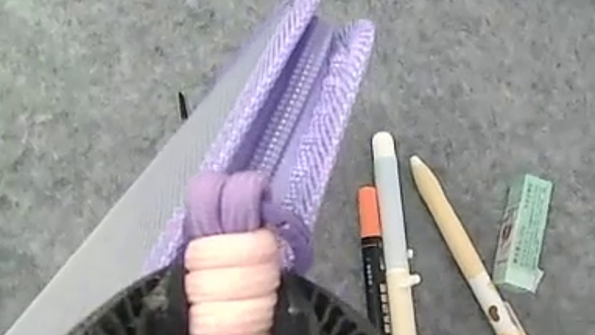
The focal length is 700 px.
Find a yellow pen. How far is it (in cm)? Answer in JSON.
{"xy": [477, 293], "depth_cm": 34.8}
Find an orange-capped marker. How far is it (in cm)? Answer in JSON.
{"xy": [369, 254], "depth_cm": 34.1}
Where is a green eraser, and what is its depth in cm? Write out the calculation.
Pixel: (524, 234)
Opposite edges: (515, 290), (529, 174)
Span in pixels = √((529 - 515)² + (290 - 174)²) = 117 px
Real span ≈ 6.0 cm
Depth = focal length × real span / span in pixels = 700 × 6.0 / 117 = 35.9 cm
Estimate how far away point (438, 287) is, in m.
0.35
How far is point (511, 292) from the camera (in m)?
0.35
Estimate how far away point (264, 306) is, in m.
0.13
